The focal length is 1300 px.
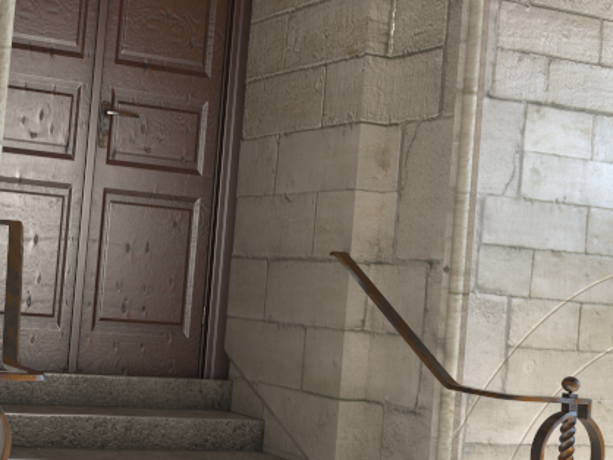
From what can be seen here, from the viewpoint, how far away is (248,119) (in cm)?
448

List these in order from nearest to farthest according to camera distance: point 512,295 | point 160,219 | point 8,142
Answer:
1. point 512,295
2. point 8,142
3. point 160,219

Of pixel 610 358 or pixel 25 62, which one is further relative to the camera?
pixel 25 62

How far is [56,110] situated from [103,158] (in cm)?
23

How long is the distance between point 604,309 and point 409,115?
79 centimetres

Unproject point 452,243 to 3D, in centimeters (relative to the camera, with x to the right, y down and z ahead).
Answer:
(39, 4, 357)

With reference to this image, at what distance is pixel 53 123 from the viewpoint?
13.8ft

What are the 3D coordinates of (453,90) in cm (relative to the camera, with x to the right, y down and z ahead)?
(40, -39, 361)

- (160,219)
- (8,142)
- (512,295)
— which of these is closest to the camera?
(512,295)

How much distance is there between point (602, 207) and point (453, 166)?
495 mm

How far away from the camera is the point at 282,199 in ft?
13.8

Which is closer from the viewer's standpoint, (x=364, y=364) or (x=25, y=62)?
(x=364, y=364)

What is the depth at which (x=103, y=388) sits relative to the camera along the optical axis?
4.22 meters

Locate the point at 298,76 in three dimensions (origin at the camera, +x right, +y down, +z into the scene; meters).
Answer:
(-0.03, -0.49, 4.20)

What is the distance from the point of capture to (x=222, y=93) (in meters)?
4.52

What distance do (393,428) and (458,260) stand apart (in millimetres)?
534

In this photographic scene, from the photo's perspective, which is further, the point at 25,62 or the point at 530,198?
the point at 25,62

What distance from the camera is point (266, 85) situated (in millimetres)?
4385

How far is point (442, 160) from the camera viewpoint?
143 inches

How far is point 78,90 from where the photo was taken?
13.9 ft

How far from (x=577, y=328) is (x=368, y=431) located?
662mm

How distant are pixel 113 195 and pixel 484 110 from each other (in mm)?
1364

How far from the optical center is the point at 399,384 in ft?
12.2
